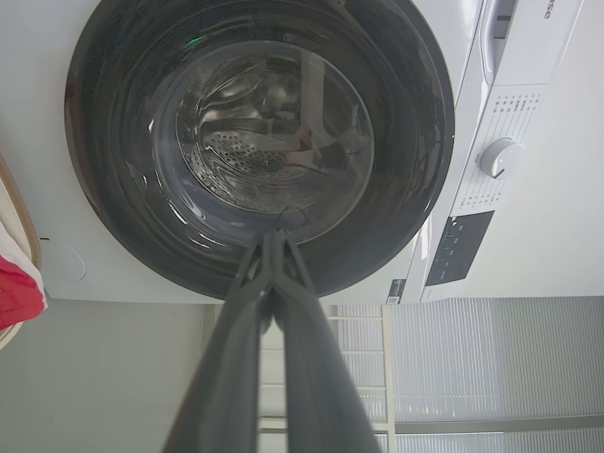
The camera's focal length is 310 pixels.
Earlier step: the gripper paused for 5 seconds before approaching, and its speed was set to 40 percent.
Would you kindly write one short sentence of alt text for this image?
A gripper reaches toward the round, dark-rimmed door of a white front-loading washing machine.
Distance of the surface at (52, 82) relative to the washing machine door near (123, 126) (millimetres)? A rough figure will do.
111 mm
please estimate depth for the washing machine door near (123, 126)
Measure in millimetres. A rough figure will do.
372 mm
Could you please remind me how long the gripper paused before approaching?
5 seconds
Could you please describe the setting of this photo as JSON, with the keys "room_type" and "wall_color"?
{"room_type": "laundry area", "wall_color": "white"}
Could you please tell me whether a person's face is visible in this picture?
No, there isn't one.
